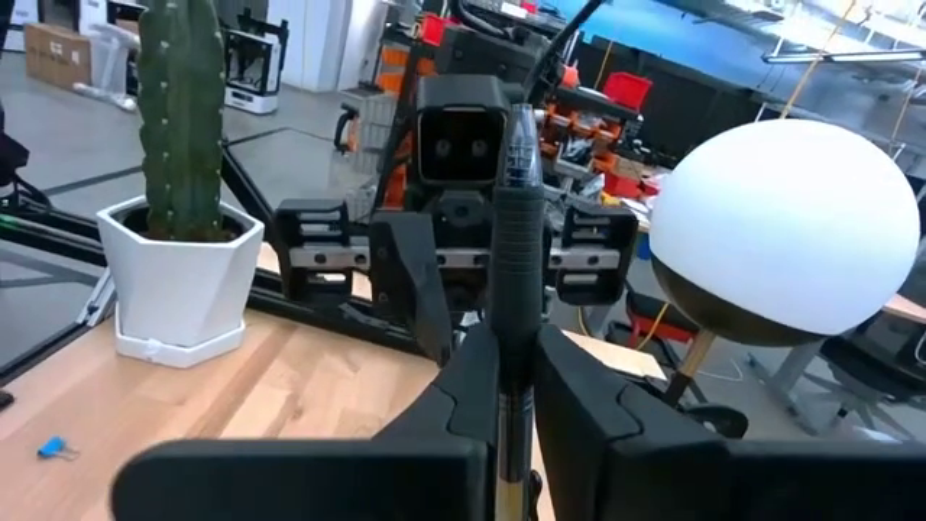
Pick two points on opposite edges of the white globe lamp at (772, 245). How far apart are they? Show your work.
Physical span ≈ 18.2 cm
Edge pixels: (729, 131), (810, 342)
Span in pixels = sqrt((810 - 729)^2 + (342 - 131)^2) = 226 px
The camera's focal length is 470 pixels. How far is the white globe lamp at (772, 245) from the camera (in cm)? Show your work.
Depth = focal length * physical span / span in pixels = 470 * 18.2 / 226 = 37.8 cm
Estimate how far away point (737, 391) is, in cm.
258.4
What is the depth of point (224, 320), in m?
0.490
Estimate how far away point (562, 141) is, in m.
2.082
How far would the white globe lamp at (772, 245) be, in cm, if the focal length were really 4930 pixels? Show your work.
Depth = focal length * physical span / span in pixels = 4930 * 18.2 / 226 = 397.0 cm
